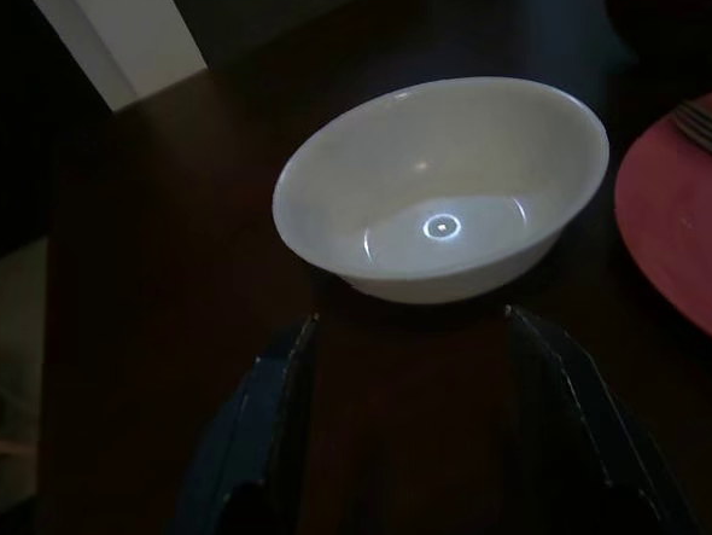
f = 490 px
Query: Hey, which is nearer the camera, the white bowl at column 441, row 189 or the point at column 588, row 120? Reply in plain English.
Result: The point at column 588, row 120 is closest.
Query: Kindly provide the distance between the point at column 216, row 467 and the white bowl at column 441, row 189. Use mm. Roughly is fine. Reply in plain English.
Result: 231 millimeters
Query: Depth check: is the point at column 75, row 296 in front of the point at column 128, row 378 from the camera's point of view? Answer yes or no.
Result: No
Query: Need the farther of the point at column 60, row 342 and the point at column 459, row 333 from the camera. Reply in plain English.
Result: The point at column 60, row 342.
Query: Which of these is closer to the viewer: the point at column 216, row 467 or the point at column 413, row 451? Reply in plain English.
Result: The point at column 216, row 467 is nearer.
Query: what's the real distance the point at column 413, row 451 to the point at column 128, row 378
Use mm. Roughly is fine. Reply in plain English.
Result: Estimated: 159 millimeters.
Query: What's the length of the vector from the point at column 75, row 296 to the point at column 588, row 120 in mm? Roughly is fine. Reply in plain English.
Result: approx 321 millimeters
